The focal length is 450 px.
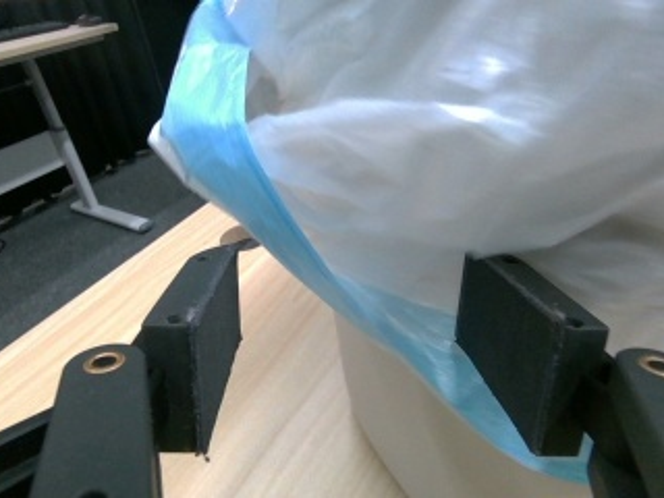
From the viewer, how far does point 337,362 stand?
0.967 feet

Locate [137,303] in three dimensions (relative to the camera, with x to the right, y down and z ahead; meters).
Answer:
(-0.159, 0.045, 0.362)

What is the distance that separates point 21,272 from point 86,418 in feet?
6.40

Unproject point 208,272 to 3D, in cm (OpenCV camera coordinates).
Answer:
(-2.4, 0.5, 8.8)

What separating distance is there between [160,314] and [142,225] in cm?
186.7

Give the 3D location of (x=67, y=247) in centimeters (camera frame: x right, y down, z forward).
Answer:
(-106.3, -0.4, 175.3)

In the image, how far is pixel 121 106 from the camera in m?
2.23

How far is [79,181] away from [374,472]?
1981 millimetres

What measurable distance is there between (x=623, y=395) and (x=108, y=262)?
1807 mm

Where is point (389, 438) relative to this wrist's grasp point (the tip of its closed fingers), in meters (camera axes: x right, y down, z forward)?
(0.023, 0.083, 0.102)

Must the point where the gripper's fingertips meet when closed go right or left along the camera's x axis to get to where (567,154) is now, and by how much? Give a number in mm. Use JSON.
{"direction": "right", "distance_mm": 43}

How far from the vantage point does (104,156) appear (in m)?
2.23

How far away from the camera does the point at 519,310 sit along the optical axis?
8.2cm

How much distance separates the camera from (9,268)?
1.67 m

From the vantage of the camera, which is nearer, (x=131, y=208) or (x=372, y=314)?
(x=372, y=314)

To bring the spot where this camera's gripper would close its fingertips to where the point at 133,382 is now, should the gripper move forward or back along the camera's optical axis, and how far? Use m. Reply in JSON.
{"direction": "back", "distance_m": 0.054}

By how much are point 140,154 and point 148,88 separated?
1.165 feet

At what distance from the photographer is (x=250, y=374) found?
0.958ft

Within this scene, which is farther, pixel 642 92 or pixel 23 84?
pixel 23 84

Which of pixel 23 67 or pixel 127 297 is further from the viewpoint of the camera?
pixel 23 67

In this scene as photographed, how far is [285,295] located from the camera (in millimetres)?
355

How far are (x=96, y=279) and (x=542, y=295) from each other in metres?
1.74

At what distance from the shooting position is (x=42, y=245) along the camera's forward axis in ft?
5.87

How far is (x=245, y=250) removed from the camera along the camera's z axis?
413mm

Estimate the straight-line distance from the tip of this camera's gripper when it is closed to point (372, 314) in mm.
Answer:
12

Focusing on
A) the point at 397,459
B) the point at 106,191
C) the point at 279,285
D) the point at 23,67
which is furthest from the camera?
the point at 106,191

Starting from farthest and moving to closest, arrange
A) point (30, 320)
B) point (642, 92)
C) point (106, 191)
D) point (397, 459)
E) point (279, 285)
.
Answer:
1. point (106, 191)
2. point (30, 320)
3. point (279, 285)
4. point (397, 459)
5. point (642, 92)
